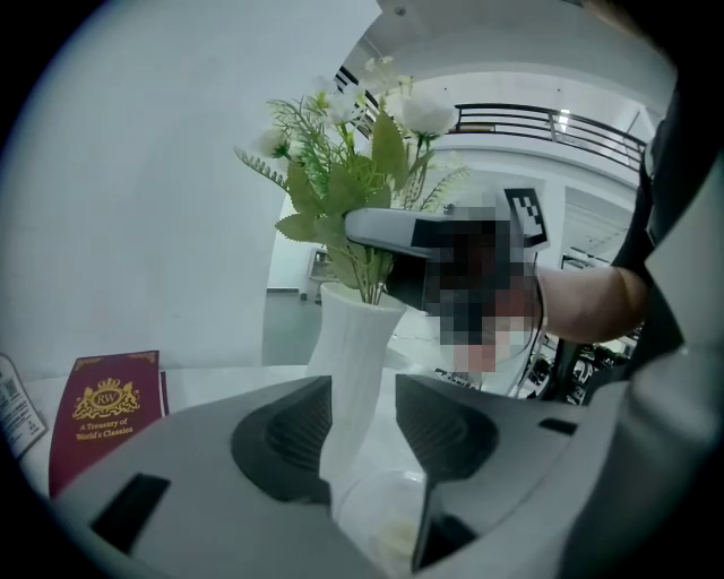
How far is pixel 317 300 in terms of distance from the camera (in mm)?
3456

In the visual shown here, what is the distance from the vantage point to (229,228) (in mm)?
244

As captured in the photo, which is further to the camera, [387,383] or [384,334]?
[387,383]

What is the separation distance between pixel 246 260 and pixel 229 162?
18.2 cm

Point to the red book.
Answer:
(104, 418)

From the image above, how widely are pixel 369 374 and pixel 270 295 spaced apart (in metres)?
3.221

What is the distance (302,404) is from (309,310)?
2.956 metres

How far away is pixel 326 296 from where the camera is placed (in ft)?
0.451

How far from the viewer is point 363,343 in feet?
0.438

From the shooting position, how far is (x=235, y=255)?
267mm

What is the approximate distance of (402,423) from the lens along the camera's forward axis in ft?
0.285

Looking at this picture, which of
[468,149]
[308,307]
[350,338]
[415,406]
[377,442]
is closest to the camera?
[415,406]

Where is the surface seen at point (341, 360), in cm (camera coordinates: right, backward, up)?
(-1.9, -13.8, -5.9)

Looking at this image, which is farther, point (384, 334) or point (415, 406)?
point (384, 334)

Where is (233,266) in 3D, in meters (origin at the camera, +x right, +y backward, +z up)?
(-0.242, -0.269, 0.046)

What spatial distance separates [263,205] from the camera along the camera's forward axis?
0.277m

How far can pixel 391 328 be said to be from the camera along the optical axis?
0.144m

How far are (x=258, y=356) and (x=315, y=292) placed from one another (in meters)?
3.206
